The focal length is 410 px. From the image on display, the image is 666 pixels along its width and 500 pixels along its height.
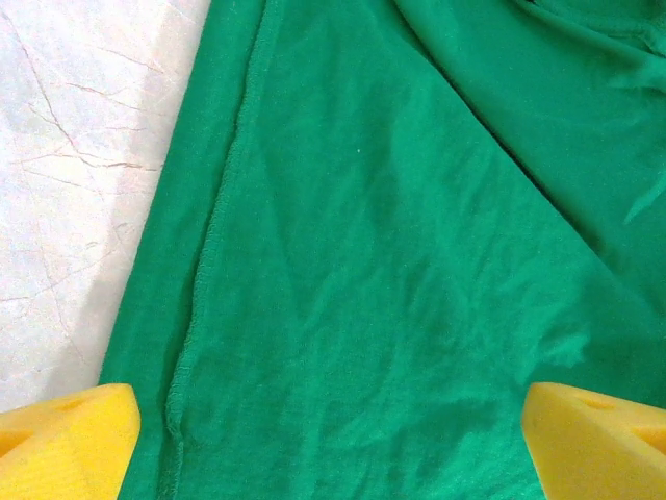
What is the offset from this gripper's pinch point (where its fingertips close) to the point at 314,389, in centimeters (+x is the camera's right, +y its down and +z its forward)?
(-0.6, 2.0, 7.2)

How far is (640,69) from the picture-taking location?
0.861 ft

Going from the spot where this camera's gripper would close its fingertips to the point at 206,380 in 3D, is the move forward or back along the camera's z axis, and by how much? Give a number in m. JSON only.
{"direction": "forward", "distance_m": 0.055}

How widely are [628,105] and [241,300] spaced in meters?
0.287

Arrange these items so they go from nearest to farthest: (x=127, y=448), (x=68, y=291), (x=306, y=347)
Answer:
(x=127, y=448), (x=68, y=291), (x=306, y=347)

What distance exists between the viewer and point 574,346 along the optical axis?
0.227 meters

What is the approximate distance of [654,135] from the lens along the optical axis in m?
0.278

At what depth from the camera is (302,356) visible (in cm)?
16.3

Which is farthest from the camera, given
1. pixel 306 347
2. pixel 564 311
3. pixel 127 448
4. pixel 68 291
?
pixel 564 311

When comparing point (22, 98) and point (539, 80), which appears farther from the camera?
point (539, 80)

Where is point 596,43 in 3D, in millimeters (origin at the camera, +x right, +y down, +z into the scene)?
(166, -128, 249)

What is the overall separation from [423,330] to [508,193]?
0.088m

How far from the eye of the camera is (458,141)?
7.93 inches

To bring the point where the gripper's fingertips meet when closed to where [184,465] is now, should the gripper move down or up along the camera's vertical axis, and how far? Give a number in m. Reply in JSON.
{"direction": "down", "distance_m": 0.040}

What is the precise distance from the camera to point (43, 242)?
0.438ft

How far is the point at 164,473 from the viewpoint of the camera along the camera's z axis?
140 mm

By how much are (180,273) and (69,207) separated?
0.140 ft

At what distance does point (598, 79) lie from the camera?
261 millimetres

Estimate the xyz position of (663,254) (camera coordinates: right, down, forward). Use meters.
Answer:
(0.222, 0.002, 0.267)

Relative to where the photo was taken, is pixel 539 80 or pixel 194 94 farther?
pixel 539 80

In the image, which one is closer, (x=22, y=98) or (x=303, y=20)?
(x=22, y=98)

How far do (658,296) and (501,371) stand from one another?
0.446 feet

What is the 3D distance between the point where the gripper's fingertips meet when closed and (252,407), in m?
0.072

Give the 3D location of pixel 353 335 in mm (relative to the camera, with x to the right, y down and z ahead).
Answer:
(11, 36, 174)

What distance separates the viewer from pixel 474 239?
0.662ft

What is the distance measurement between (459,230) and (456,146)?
0.042 metres

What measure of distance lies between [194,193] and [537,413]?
0.126m
